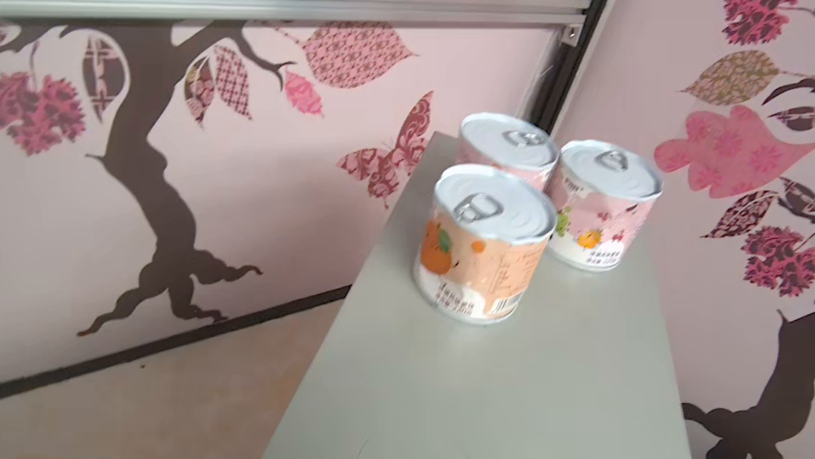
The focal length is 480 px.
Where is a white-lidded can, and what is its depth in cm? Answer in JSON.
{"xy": [500, 142], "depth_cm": 35.2}
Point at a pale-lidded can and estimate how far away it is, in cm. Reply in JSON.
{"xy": [490, 226], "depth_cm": 27.4}
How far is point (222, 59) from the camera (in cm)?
53.1
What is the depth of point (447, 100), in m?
0.742
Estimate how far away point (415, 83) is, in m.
0.691
